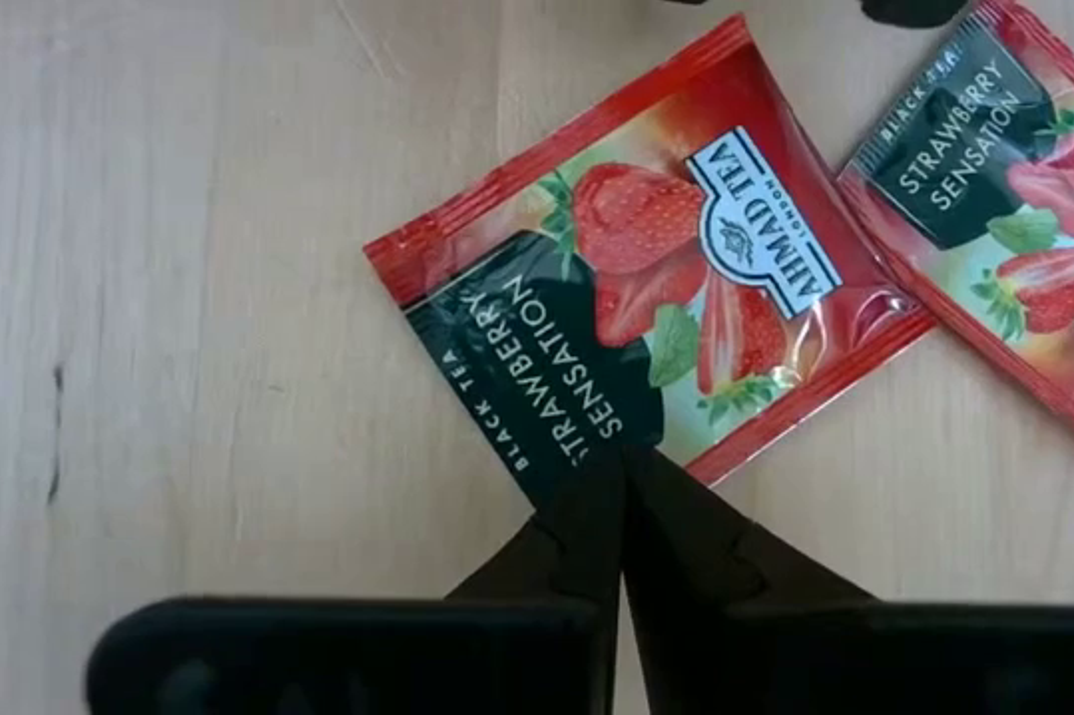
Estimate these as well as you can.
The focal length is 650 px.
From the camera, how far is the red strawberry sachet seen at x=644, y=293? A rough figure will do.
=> It's about 11 cm away.
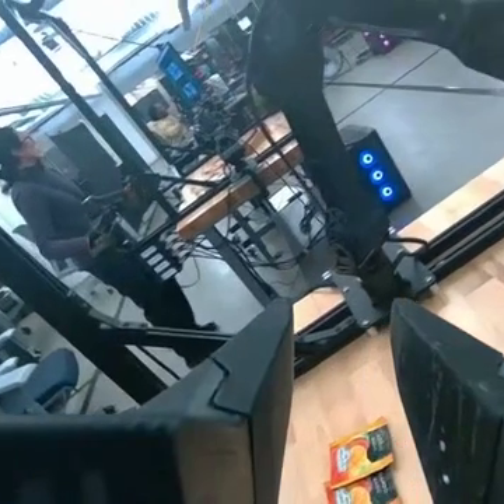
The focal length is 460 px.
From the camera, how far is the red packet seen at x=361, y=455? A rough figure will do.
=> It's about 49 cm away.
